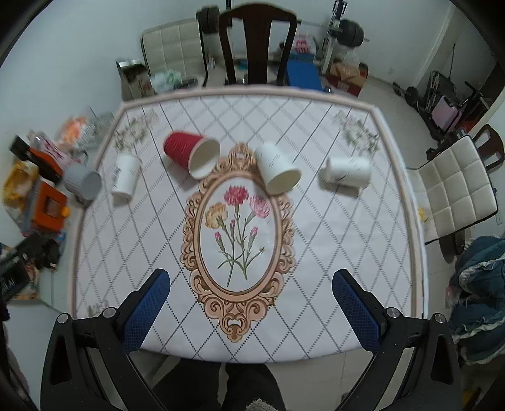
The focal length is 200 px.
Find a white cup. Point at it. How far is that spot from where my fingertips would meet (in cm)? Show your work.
Where the fingertips would meet: pixel (252, 268), depth ≈ 12.9 cm
White cup: pixel (278, 171), depth ≈ 33.8 cm
Forward = object depth - fingertip depth = 33.8 - 12.9 = 20.9 cm
Right of the fingertips ≈ 4.7 cm
Down from the fingertips ≈ -11.3 cm
Total distance = sqrt(forward^2 + right^2 + down^2) = sqrt(20.9^2 + 4.7^2 + (-11.3)^2) = 24.2 cm
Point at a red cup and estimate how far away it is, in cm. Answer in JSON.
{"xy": [190, 153], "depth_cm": 33.7}
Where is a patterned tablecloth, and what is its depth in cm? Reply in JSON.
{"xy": [316, 253], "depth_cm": 35.8}
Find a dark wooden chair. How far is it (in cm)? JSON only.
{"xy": [257, 48], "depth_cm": 80.2}
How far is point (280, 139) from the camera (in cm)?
44.6
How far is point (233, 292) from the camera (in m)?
0.334
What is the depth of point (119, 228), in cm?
37.2
